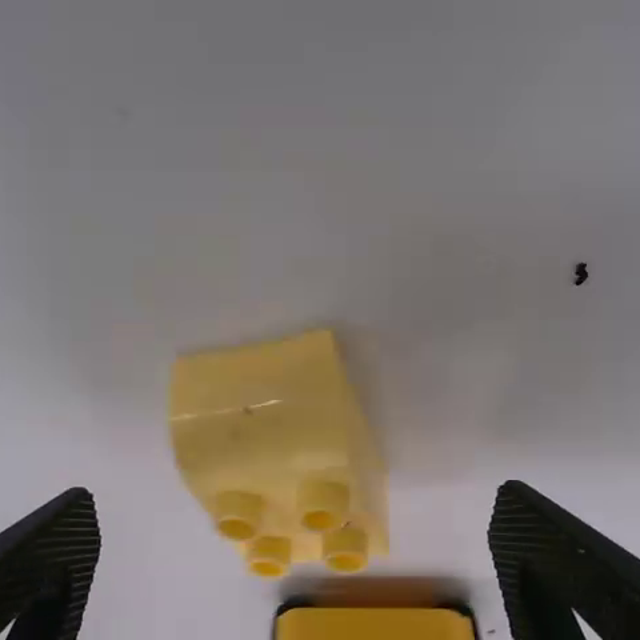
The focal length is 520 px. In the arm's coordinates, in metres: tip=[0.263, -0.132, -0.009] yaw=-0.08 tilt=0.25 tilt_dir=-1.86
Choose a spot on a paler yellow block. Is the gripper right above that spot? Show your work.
Paler yellow block: at (268, 440)
Where the gripper would land: (296, 514)
Offset right in the image ≈ -0.004 m
Offset up in the image ≈ 0.016 m
Image right, in the arm's axes = (cos(yaw), sin(yaw)) = (cos(-0.08), sin(-0.08)) = (0.997, -0.080)
Image up, in the arm's axes = (-sin(yaw), cos(yaw)) = (0.080, 0.997)
Move = offset right × image right + offset up × image up = -0.004 × (0.997, -0.080) + 0.016 × (0.080, 0.997) = (-0.003, 0.016) m
New position = tip + move = (0.263, -0.132) + (-0.003, 0.016) = (0.260, -0.116) m
Length of the move = √((-0.003)² + 0.016²) = 0.016 m
Lined up (within 0.02 m)? 0.016 < 0.02, so yes
